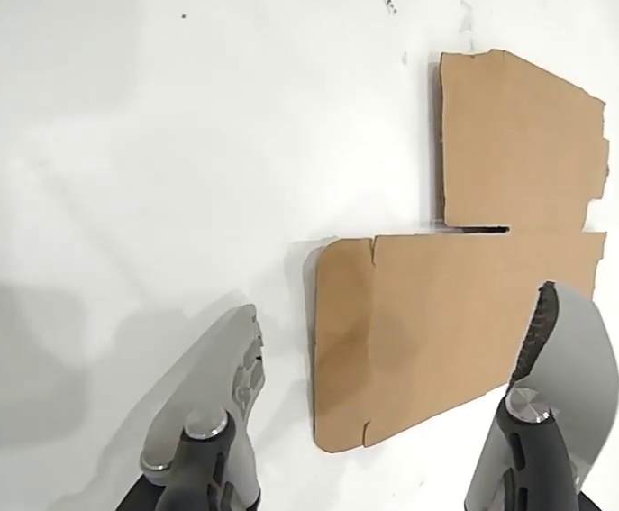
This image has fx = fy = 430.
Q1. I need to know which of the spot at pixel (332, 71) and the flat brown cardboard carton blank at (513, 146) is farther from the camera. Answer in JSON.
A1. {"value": "flat brown cardboard carton blank at (513, 146)"}

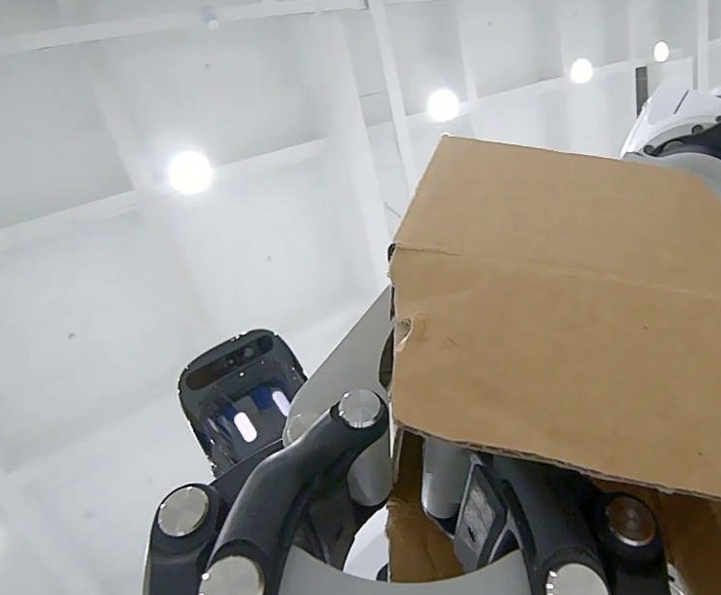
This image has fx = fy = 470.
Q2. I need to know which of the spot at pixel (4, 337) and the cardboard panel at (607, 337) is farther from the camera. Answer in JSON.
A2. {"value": "spot at pixel (4, 337)"}

